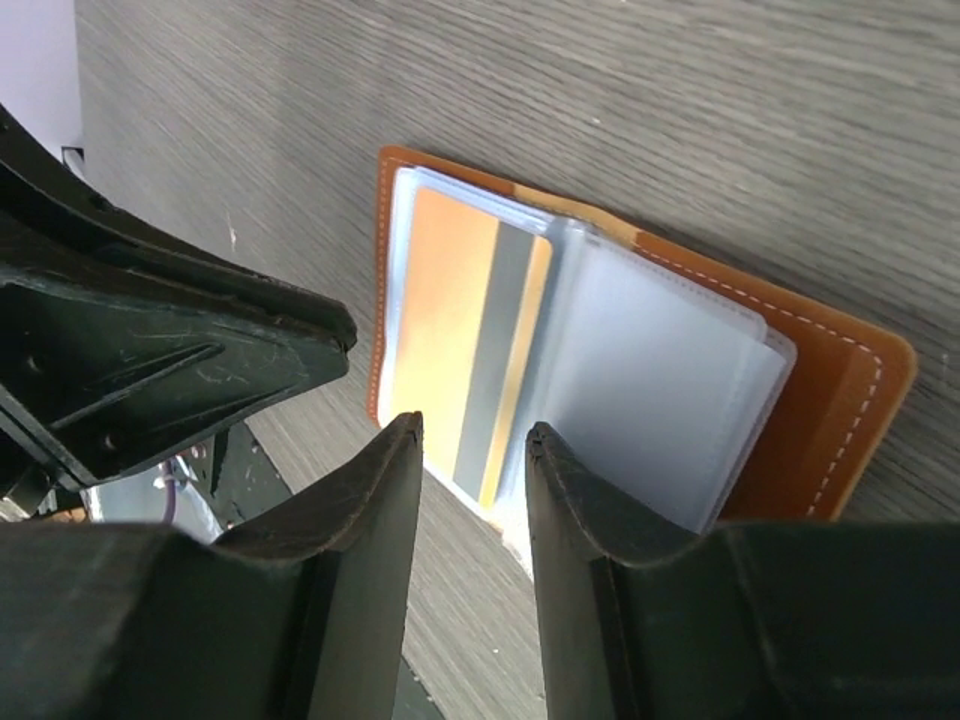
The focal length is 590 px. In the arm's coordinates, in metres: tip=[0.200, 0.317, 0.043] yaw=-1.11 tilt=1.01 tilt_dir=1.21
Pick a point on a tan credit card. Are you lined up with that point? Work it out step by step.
Tan credit card: pixel (477, 269)
Spot straight below the gripper: (518, 417)
Gap right in the image ~ -0.015 m
Gap up in the image ~ 0.040 m
Image right, in the arm's axes = (cos(yaw), sin(yaw)) = (cos(-1.11), sin(-1.11)) = (0.445, -0.896)
Image up, in the arm's axes = (-sin(yaw), cos(yaw)) = (0.896, 0.445)
Move = gap right * image right + gap up * image up = -0.015 * (0.445, -0.896) + 0.040 * (0.896, 0.445) = (0.029, 0.031) m
Goal = tip + move = (0.200, 0.317) + (0.029, 0.031) = (0.229, 0.348) m
Distance to move = sqrt(0.029**2 + 0.031**2) = 0.042 m
Lined up (within 0.02 m)? 0.042 >= 0.02, so no
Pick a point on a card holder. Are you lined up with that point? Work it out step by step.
Card holder: pixel (855, 371)
Spot straight below the gripper: (518, 417)
Gap right in the image ~ 0.077 m
Gap up in the image ~ 0.025 m
Image right, in the arm's axes = (cos(yaw), sin(yaw)) = (cos(-1.11), sin(-1.11)) = (0.445, -0.896)
Image up, in the arm's axes = (-sin(yaw), cos(yaw)) = (0.896, 0.445)
Move = gap right * image right + gap up * image up = 0.077 * (0.445, -0.896) + 0.025 * (0.896, 0.445) = (0.057, -0.058) m
Goal = tip + move = (0.200, 0.317) + (0.057, -0.058) = (0.257, 0.259) m
Distance to move = sqrt(0.057**2 + (-0.058)**2) = 0.081 m
Lined up (within 0.02 m)? 0.081 >= 0.02, so no
